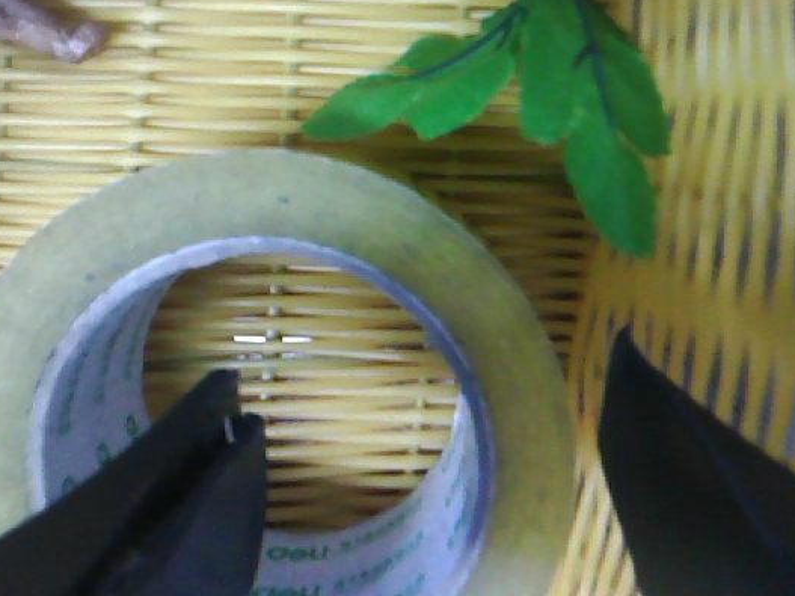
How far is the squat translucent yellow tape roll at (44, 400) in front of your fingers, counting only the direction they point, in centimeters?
1.3 cm
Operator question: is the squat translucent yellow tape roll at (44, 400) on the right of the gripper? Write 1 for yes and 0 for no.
0
